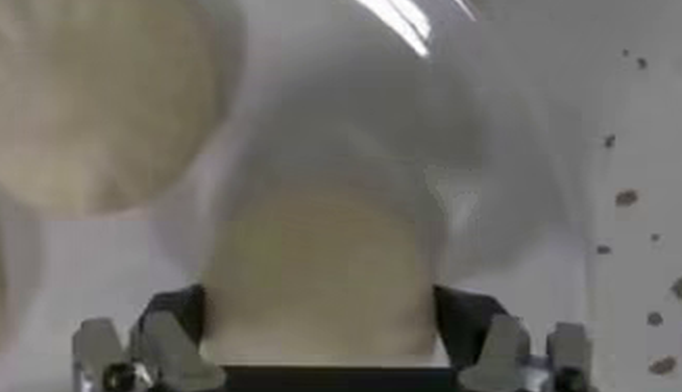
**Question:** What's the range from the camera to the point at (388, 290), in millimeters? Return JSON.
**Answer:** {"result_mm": 232}

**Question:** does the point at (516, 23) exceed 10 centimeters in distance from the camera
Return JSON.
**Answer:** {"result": true}

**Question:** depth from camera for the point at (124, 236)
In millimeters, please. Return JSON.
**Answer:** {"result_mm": 229}

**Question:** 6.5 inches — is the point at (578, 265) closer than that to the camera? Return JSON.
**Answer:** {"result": false}

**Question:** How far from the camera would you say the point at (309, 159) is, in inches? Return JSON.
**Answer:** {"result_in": 9.2}

